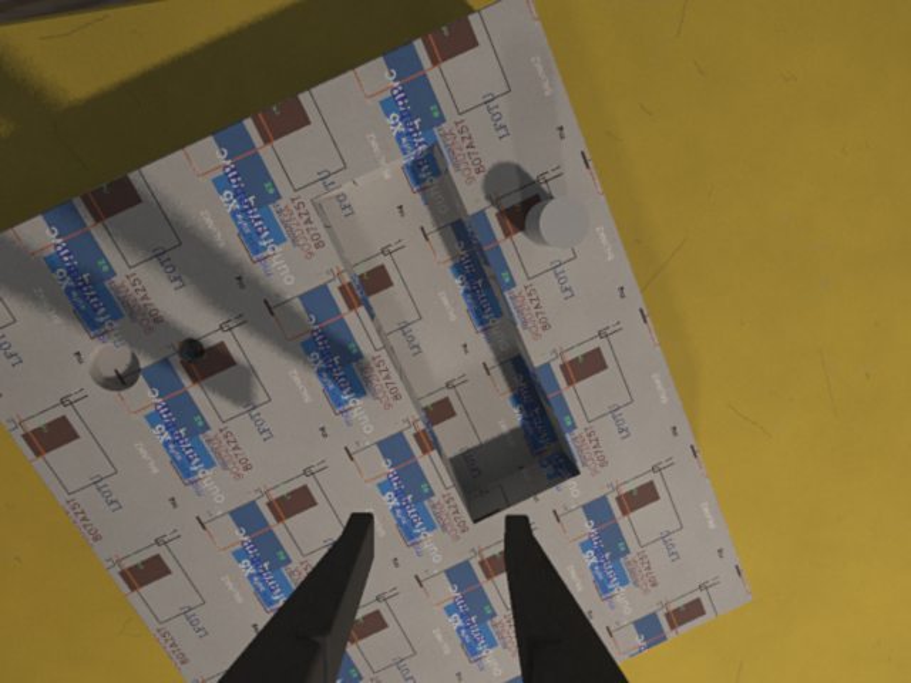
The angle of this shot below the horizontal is 77°.
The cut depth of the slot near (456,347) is 2 cm.
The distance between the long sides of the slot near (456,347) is 4 cm.
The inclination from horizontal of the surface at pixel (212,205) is 0°.
